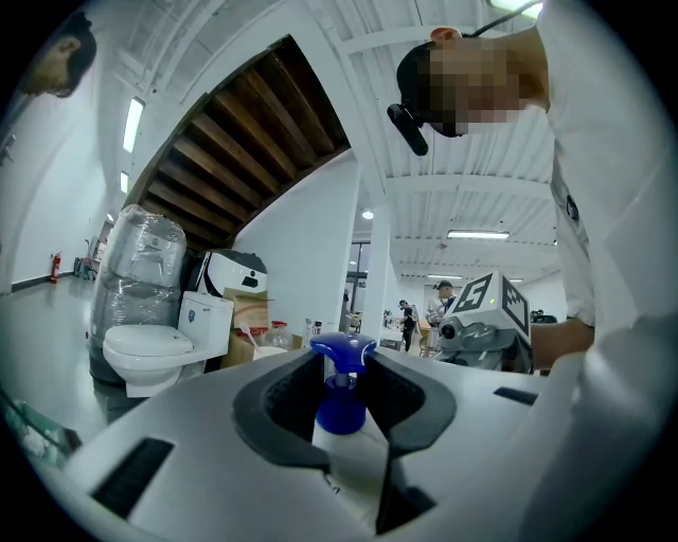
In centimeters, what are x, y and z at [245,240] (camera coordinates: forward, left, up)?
(193.8, 125.0, 39.6)

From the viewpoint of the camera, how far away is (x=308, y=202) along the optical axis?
168.1cm

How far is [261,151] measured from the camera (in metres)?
1.305

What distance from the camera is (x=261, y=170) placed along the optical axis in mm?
1461

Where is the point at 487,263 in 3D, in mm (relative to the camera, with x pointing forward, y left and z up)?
(3898, -4591, 229)

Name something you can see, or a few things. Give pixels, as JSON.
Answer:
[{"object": "toilet", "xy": [159, 340]}, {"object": "wrapped water dispenser", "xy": [139, 260]}, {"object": "soap dispenser", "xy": [342, 400]}]

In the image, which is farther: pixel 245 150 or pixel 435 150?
pixel 435 150

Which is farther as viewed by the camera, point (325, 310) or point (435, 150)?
point (435, 150)

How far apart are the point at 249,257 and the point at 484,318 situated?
1487mm

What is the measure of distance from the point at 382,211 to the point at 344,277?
1.495 m

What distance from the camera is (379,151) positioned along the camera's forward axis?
1541mm

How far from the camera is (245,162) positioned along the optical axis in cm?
127.4

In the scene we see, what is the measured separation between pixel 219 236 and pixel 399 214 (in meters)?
3.034

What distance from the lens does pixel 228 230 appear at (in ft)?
6.066

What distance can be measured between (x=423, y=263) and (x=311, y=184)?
14.147 feet

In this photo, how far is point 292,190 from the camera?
185.3 cm

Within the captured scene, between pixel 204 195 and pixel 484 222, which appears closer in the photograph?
pixel 204 195

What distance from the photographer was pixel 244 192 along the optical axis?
61.14 inches
